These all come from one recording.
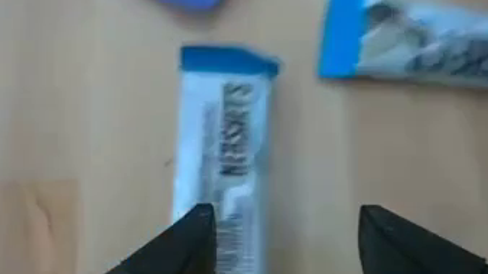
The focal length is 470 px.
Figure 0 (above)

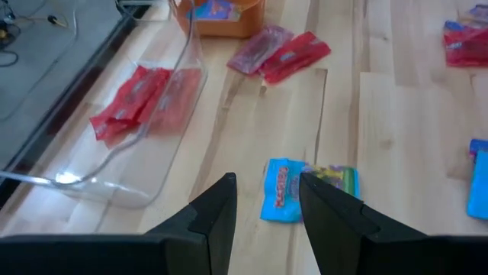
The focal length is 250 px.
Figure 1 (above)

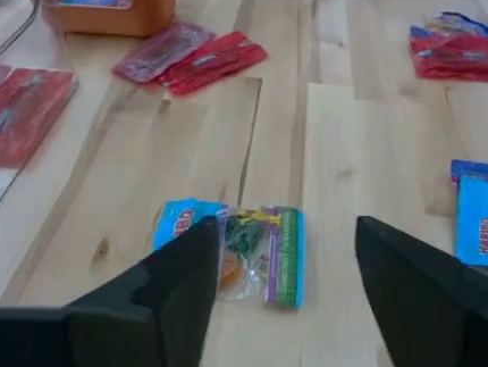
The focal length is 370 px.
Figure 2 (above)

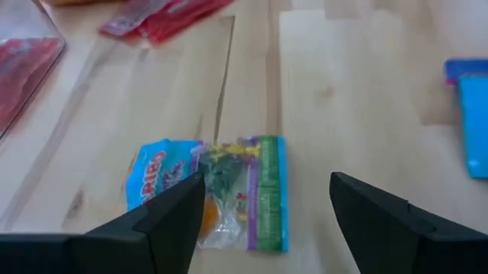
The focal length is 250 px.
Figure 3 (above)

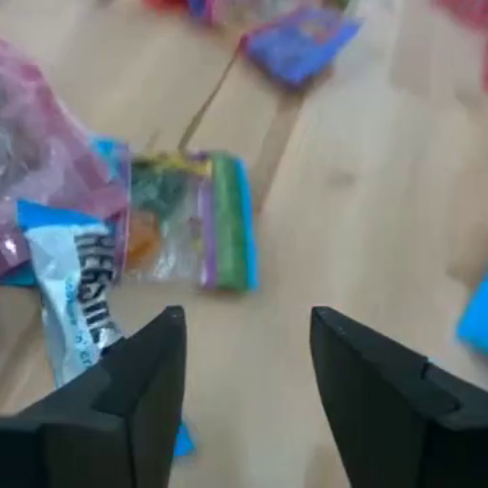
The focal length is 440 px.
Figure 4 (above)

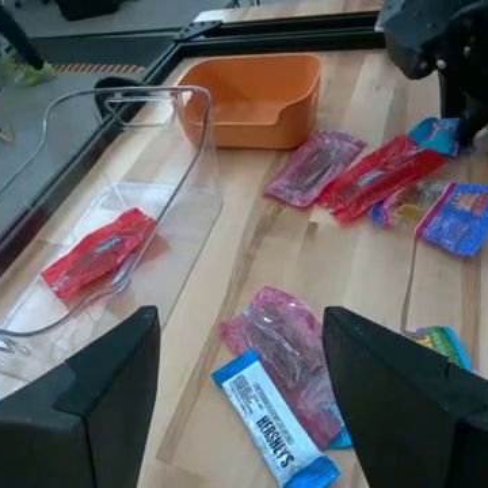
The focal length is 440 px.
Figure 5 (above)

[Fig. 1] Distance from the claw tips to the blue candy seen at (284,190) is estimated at 156mm.
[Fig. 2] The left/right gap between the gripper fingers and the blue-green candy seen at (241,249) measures 19mm to the left.
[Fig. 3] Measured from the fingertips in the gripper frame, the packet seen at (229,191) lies 20mm to the left, 20mm down and 25mm forward.
